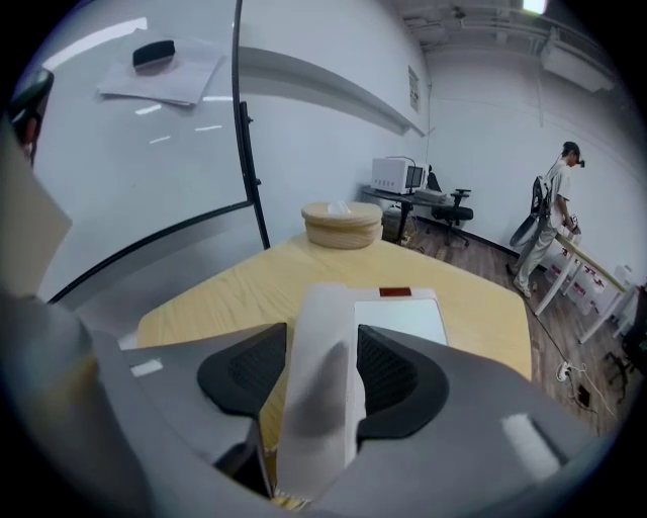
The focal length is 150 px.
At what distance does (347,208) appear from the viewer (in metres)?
0.369

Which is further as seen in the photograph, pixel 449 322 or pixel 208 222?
pixel 208 222

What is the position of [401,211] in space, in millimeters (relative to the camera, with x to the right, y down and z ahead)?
(731, -395, 1300)

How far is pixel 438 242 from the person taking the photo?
1.855 metres

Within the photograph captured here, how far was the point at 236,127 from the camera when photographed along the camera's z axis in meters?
0.337

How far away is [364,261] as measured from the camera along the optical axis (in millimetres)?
327

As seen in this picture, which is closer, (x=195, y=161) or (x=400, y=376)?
(x=400, y=376)

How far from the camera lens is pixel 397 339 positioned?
0.070 metres

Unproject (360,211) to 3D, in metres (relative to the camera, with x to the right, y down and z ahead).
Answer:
(0.090, -0.102, 0.353)

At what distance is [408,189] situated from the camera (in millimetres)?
1001

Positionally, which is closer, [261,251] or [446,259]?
[261,251]

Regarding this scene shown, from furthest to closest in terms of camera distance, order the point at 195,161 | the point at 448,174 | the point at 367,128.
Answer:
the point at 448,174, the point at 367,128, the point at 195,161

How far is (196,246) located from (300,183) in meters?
0.688

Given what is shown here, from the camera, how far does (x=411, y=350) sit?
5.7 cm

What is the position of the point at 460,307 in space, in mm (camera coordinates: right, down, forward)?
(236, 90, 203)

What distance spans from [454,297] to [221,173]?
2.102 feet

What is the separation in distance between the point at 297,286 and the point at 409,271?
22.6 centimetres

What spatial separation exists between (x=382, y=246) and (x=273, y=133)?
2.627 feet

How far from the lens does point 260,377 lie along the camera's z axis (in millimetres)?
65

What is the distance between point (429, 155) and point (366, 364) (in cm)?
293.5

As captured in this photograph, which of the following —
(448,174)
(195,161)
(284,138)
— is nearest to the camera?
(195,161)

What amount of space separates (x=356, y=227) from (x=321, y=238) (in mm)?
92

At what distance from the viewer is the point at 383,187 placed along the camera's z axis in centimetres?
107.8
